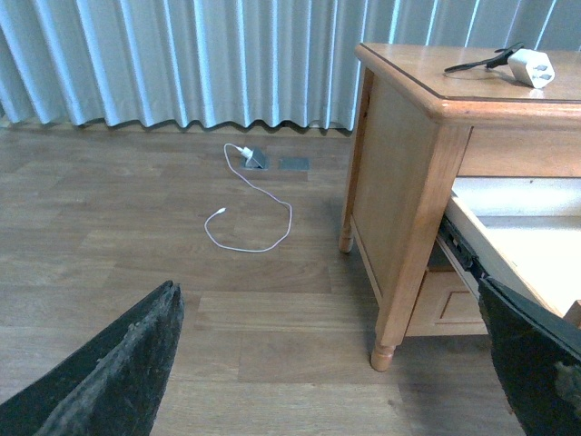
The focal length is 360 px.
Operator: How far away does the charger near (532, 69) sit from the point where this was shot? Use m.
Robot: Its depth is about 0.426 metres.
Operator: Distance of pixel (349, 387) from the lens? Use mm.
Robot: Roughly 669 millimetres.
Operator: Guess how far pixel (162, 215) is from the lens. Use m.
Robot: Roughly 1.155 metres from the viewpoint.
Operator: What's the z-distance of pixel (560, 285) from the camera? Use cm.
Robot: About 44.8 centimetres from the camera.
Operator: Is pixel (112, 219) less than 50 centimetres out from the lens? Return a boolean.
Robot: false
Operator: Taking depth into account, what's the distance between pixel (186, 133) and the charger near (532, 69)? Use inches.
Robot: They're about 63.8 inches apart.
